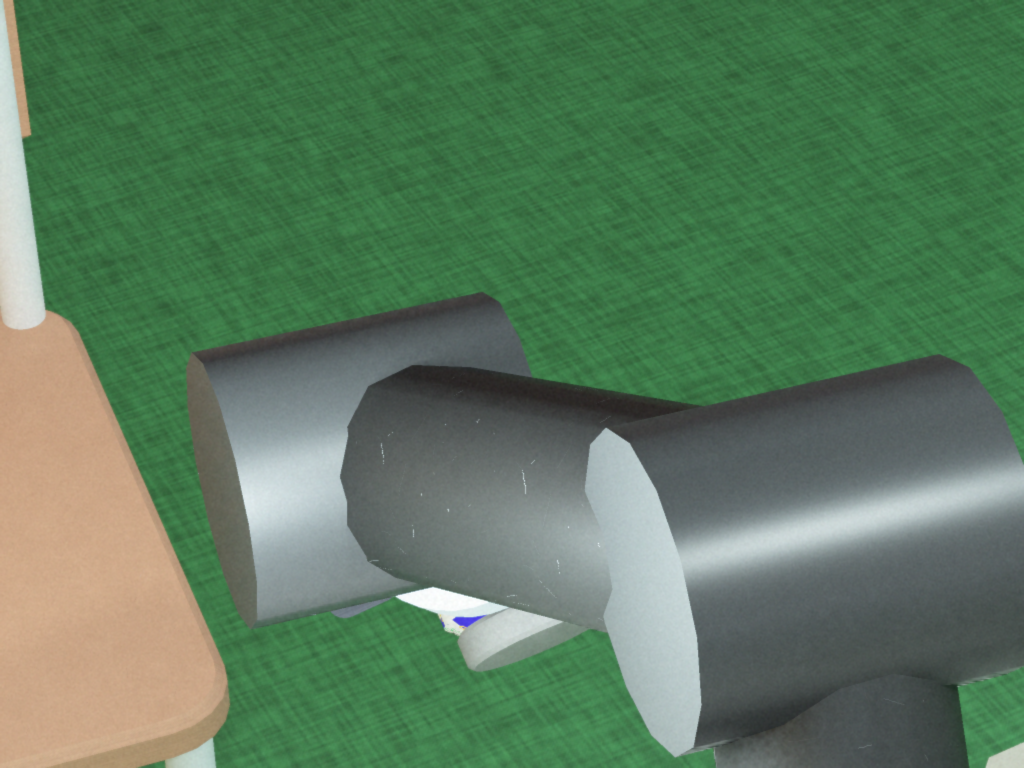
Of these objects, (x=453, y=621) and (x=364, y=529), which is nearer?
(x=364, y=529)

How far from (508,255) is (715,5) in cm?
48.6

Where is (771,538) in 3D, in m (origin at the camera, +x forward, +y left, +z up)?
(0.819, -0.069, -0.041)

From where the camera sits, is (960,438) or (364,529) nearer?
(960,438)

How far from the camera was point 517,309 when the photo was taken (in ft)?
9.05

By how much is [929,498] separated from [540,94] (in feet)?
7.33

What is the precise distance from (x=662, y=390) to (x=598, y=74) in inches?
20.20

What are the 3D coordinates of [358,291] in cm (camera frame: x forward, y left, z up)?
(278.4, 13.9, 8.4)

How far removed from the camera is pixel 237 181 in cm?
292.7

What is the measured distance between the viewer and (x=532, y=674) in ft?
7.82

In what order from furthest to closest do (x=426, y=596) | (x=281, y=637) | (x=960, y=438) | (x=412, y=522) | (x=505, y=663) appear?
(x=281, y=637) → (x=505, y=663) → (x=426, y=596) → (x=412, y=522) → (x=960, y=438)

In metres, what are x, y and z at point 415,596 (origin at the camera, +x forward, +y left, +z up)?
(1.159, 0.036, -0.080)

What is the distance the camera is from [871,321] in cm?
273.6

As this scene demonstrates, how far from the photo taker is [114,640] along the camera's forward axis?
1.75m

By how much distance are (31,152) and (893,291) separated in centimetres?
84.4

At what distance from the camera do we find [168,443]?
2.62 meters

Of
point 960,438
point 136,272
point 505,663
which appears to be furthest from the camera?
point 136,272

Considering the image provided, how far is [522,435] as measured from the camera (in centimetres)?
92.5

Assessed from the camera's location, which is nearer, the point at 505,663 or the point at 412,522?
the point at 412,522

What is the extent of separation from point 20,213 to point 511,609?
2.637 ft

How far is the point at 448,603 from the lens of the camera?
115.6 cm

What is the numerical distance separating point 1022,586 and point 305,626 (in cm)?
162.7

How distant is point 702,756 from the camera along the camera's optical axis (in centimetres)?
231.1
